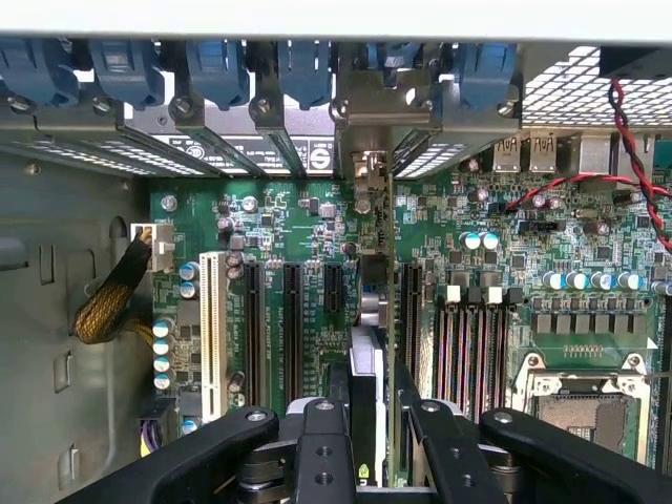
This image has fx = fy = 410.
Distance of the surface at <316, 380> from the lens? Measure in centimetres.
22.0 centimetres

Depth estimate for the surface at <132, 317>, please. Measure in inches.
8.1 inches

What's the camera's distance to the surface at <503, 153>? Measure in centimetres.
19.7 centimetres

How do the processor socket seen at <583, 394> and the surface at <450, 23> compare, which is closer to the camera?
the surface at <450, 23>

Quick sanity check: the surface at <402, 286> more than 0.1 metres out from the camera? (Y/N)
Y

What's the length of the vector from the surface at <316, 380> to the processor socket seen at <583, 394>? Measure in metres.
0.144 metres

